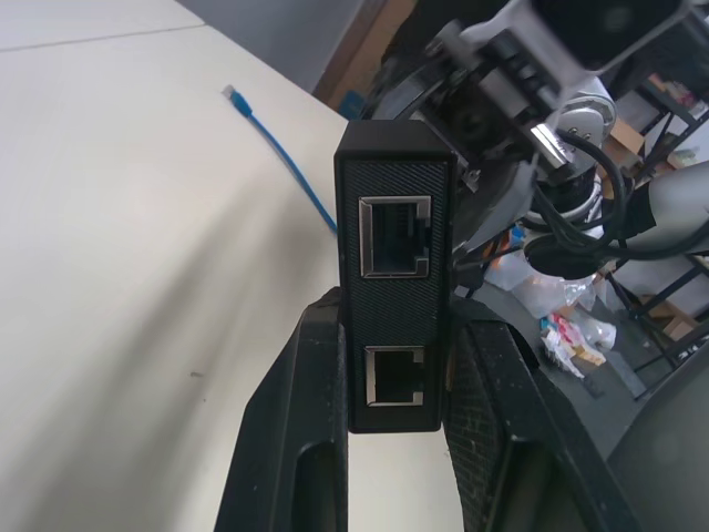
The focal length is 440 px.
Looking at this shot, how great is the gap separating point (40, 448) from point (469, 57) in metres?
0.203

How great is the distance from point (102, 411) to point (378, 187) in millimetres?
159

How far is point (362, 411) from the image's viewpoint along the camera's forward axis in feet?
0.295

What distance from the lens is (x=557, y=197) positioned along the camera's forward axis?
1.041 feet

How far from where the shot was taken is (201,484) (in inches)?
6.95

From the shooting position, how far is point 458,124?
15.9 centimetres

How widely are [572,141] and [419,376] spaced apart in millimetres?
236

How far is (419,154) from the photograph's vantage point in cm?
7.6

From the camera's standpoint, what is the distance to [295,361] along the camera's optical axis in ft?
0.229

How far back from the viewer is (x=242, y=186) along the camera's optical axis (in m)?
0.350

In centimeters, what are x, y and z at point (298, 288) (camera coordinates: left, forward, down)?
(3.8, 29.8, 1.4)

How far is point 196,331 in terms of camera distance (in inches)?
8.92

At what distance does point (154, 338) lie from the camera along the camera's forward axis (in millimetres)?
210

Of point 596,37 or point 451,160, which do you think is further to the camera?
point 596,37

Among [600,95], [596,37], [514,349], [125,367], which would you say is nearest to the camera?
[514,349]

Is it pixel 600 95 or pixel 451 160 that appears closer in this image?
pixel 451 160

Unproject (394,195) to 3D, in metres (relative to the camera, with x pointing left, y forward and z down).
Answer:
(-0.007, 0.078, -0.013)

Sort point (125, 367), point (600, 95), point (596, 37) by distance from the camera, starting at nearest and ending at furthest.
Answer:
point (596, 37) → point (125, 367) → point (600, 95)

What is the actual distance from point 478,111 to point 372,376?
11.1 cm

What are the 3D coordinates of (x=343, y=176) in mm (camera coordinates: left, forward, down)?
(2, 78, -16)

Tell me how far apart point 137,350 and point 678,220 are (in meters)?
0.345

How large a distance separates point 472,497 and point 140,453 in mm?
150

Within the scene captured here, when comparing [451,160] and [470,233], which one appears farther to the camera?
[470,233]
